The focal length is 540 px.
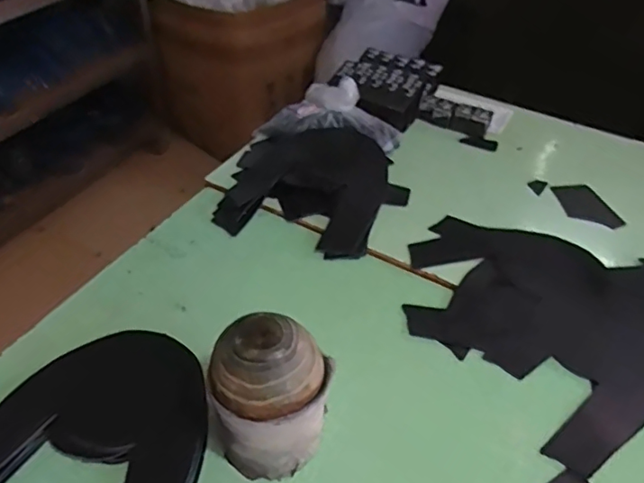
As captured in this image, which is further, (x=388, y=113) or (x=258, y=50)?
(x=258, y=50)

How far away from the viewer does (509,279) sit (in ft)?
2.339

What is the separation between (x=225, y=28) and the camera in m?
1.804

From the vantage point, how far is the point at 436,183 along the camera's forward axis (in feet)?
2.868

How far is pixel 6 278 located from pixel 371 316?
141.5 cm

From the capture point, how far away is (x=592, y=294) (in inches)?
27.38

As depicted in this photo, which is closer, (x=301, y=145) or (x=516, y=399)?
(x=516, y=399)

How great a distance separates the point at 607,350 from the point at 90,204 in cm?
170.7

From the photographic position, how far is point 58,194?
1797 millimetres

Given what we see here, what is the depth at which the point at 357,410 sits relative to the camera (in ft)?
1.932

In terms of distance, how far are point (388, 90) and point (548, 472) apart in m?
0.650

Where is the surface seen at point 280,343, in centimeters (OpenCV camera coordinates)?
(-3.4, 8.4, 44.3)

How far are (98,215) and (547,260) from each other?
5.275 feet

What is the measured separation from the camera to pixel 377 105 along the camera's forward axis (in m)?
0.926

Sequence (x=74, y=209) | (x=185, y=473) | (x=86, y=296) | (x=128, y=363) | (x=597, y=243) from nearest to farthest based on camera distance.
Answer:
1. (x=185, y=473)
2. (x=128, y=363)
3. (x=86, y=296)
4. (x=597, y=243)
5. (x=74, y=209)

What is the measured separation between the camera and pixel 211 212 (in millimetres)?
808

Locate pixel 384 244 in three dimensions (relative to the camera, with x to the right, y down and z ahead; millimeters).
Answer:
(88, 4, 768)

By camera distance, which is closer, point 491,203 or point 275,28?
point 491,203

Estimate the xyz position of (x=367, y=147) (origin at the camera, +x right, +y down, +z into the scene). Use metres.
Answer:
(0.073, -0.152, 0.877)

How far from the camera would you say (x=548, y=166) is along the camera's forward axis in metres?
0.927

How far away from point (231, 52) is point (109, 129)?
1.652 feet

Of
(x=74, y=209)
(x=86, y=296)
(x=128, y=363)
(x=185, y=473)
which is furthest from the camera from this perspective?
(x=74, y=209)

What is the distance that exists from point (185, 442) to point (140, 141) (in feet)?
5.448
